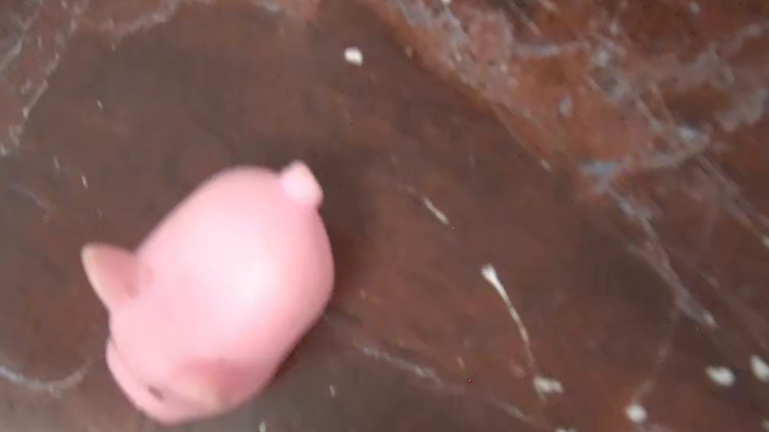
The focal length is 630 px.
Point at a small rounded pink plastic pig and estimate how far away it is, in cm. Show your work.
Location: (219, 293)
Endpoints: (107, 356), (326, 235)
Size in pixels = √((326 - 107)² + (356 - 235)²) = 250 px
Physical size ≈ 4.3 cm
Depth = focal length · physical size / size in pixels = 630 · 4.3 / 250 = 10.8 cm
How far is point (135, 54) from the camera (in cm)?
13.7
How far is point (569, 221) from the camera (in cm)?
11.3
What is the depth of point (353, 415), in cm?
11.9
